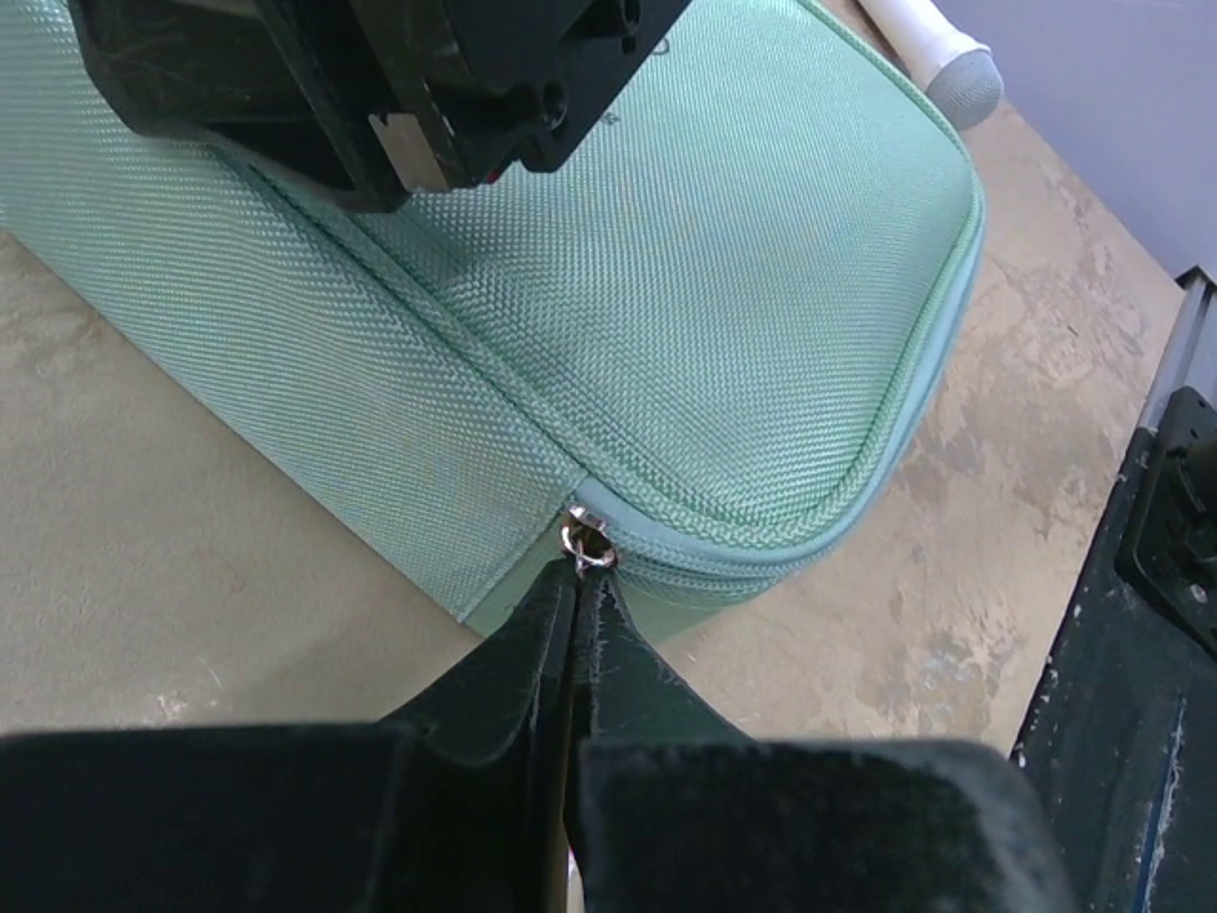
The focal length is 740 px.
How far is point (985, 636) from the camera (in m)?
0.297
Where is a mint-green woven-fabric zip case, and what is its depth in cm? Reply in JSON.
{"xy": [681, 333], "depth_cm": 15.0}
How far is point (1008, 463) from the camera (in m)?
0.360
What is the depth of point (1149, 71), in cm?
54.8
